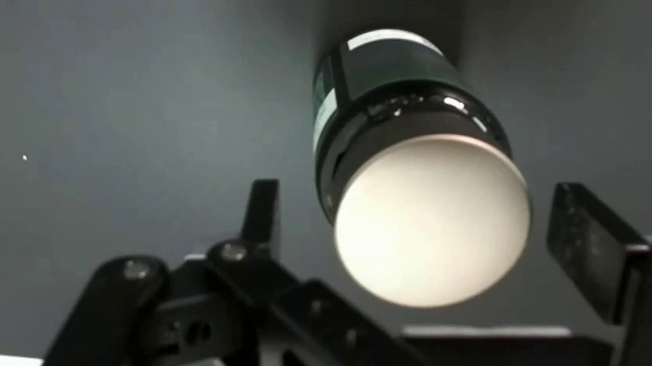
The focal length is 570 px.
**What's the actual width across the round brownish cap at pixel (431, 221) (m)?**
In reality, the round brownish cap at pixel (431, 221) is 0.05 metres wide.

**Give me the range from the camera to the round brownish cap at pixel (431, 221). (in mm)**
The camera sees the round brownish cap at pixel (431, 221) at a depth of 156 millimetres.

